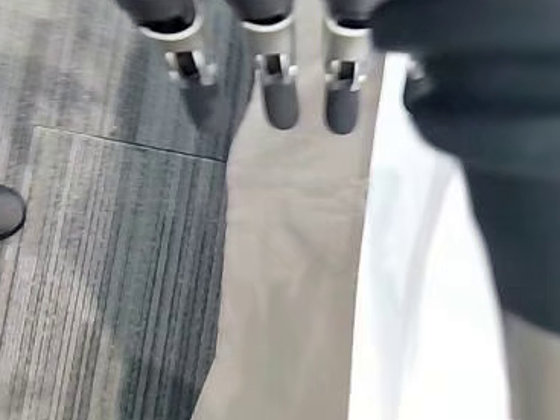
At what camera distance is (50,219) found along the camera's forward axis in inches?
20.69

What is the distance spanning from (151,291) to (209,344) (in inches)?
3.87

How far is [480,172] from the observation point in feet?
0.20

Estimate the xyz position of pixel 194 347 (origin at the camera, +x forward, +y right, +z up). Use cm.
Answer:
(58.7, -10.2, -16.4)

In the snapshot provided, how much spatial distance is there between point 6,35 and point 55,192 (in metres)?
0.17

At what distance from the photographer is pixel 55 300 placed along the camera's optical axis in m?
0.53

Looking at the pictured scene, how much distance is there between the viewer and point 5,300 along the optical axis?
0.51 metres

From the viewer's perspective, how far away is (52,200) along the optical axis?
0.53 m

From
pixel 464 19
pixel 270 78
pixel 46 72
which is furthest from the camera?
pixel 46 72

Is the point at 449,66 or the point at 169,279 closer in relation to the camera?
the point at 449,66

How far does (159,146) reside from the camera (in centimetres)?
56.5

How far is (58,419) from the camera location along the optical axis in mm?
538

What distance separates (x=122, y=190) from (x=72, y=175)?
0.179 ft

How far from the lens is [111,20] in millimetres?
539

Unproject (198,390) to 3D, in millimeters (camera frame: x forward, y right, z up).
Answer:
(590, -96, -215)

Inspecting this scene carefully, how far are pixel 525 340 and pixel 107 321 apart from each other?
1.782ft

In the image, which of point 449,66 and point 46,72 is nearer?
point 449,66

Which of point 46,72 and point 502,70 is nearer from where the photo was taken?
point 502,70

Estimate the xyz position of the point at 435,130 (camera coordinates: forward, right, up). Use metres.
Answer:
(0.062, 0.022, 0.011)

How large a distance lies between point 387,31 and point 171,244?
53.7 cm

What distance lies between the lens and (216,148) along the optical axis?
1.947ft

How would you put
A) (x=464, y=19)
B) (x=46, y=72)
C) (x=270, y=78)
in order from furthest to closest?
1. (x=46, y=72)
2. (x=270, y=78)
3. (x=464, y=19)

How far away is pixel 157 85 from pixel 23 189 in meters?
0.18
